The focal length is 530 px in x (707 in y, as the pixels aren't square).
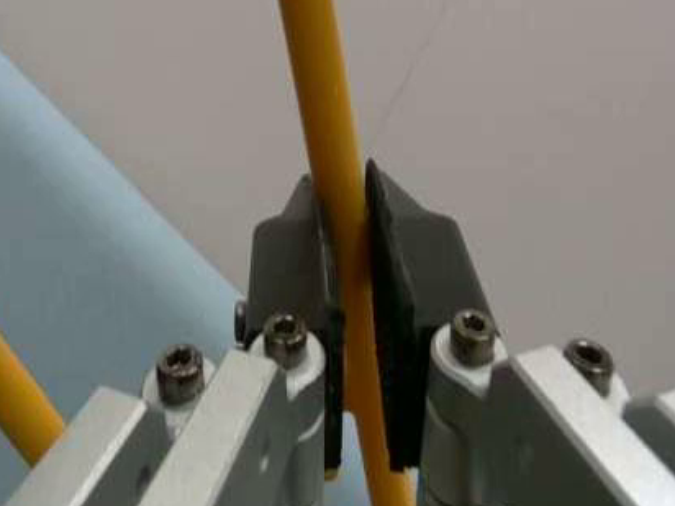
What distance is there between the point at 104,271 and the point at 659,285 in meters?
0.597

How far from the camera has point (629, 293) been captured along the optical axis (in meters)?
0.621

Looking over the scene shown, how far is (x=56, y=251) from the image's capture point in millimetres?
507

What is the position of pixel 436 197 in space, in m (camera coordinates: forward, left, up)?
(0.635, -0.115, 0.050)

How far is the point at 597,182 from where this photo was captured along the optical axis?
626mm

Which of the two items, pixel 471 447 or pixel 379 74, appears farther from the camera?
pixel 379 74

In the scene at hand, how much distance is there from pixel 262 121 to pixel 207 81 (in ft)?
0.272

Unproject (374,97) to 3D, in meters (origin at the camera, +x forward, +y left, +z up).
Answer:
(0.641, -0.044, 0.141)

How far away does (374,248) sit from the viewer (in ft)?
0.384

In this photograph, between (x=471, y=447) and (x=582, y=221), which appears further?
(x=582, y=221)

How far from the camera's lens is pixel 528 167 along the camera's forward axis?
631 mm

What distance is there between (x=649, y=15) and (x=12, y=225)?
71.8 centimetres

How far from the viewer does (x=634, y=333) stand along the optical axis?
0.619m

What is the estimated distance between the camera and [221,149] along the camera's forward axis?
0.649 m

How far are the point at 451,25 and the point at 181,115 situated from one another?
13.44 inches

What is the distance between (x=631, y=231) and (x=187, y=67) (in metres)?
0.544

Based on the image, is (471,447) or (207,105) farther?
(207,105)

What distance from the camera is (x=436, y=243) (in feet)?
0.348

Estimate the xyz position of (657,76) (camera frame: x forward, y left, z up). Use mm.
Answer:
(623, -362, 151)

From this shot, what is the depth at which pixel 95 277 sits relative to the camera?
1.655 ft

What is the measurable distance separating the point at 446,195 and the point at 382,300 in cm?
54.2
